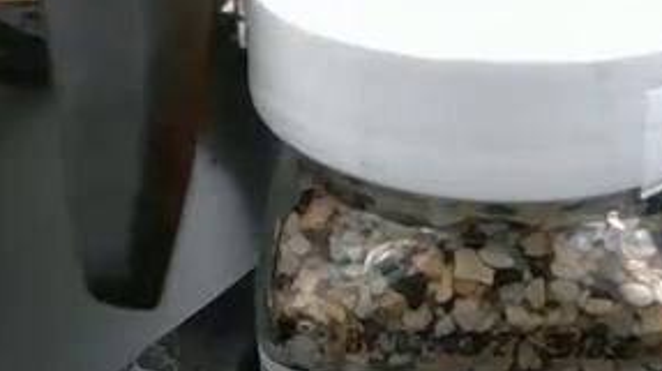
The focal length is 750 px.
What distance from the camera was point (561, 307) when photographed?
6.1cm

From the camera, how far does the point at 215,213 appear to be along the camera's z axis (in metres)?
0.570

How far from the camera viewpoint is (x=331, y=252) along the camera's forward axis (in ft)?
0.214

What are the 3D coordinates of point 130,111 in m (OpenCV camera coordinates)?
(-0.017, -0.006, 0.065)

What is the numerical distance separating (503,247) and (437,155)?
0.012 m

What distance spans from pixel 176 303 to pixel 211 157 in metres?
0.128

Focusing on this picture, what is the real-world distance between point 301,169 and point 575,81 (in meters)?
0.029

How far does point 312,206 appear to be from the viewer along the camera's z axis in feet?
0.222

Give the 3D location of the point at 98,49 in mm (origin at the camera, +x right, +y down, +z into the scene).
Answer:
(-19, -12, 65)

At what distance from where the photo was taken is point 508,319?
0.062 meters

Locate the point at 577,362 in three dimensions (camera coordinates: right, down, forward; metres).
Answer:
(0.021, 0.015, 0.063)

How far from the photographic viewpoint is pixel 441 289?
0.203ft

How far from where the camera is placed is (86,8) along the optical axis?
0.065m

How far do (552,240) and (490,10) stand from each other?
0.065 feet

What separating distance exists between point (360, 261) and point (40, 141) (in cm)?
59.9

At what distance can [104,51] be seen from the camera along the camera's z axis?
0.212ft

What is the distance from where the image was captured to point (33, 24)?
2.084ft
